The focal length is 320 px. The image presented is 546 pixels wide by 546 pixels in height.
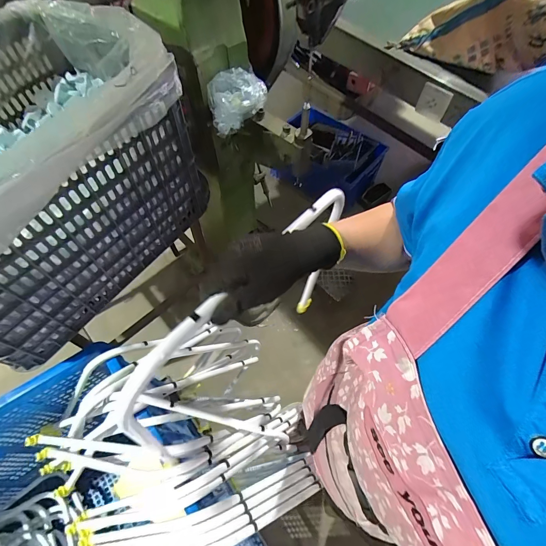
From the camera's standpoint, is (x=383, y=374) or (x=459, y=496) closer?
(x=459, y=496)

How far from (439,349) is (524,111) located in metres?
0.154

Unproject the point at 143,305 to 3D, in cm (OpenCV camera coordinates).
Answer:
(-66.1, 16.8, 162.5)

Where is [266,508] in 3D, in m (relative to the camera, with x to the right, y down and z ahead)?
(-0.014, 0.484, 0.653)

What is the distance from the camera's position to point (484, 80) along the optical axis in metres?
0.939

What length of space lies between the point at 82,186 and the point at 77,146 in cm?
9.6

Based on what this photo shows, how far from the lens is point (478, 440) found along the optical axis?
0.561 ft

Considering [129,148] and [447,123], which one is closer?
[129,148]

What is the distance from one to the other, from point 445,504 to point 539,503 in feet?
0.203

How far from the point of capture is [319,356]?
1468 mm

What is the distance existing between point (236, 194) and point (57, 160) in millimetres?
818

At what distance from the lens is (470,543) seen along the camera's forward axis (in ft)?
0.599

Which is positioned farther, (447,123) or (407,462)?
(447,123)

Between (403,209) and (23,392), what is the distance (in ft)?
2.734

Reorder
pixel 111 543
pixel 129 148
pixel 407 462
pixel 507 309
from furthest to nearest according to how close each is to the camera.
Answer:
pixel 111 543 → pixel 129 148 → pixel 407 462 → pixel 507 309

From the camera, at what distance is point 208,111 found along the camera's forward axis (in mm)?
847

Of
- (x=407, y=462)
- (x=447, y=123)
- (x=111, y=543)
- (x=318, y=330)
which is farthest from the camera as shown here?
(x=318, y=330)

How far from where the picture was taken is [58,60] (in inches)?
30.51

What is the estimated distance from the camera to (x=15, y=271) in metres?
0.537

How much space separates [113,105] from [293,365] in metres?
1.181

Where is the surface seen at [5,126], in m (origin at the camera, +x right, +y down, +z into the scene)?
(-0.629, -0.344, 0.747)

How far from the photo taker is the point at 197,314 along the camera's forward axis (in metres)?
0.321

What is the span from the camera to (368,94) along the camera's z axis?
2.423m
